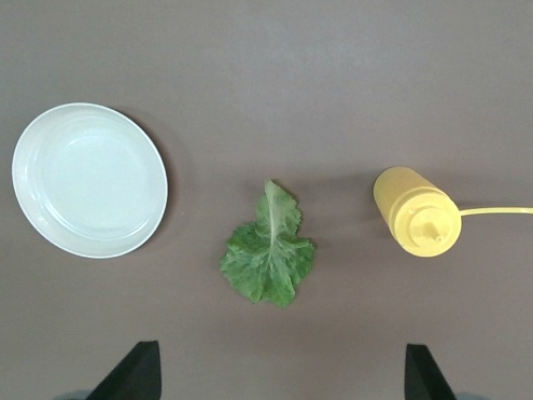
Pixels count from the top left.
Width of the plate please. (Unit: centimeters) Number only. 20.2
Estimate how far from the lens the plate is. (Unit: centimeters) Number only. 54.4
What distance is the leaf from the camera at, in centimeters? Number only. 54.8
Jaw opening for the leaf, in centimeters? Number only. 11.0
